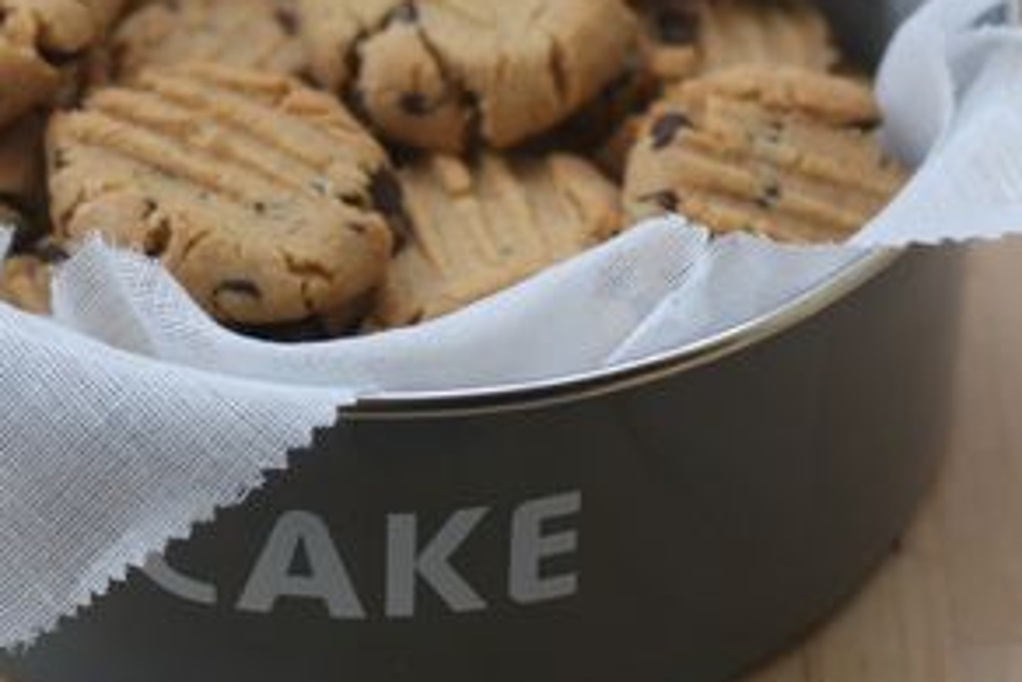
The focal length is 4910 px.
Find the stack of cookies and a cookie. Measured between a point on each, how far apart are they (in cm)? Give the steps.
Stack of cookies: pixel (362, 36), depth ~ 76.0 cm
Cookie: pixel (229, 187), depth ~ 73.1 cm
Gap in the image plane ~ 3.0 cm
Depth gap = 76.0 - 73.1 = 2.9 cm
Total distance = sqrt(gap in the image plane**2 + depth gap**2) = sqrt(3.0**2 + 2.9**2) = 4.2 cm
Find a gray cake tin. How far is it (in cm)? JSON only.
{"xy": [495, 536], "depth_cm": 71.0}
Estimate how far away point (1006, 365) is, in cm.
80.8
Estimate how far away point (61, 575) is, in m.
0.70
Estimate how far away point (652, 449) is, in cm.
70.9
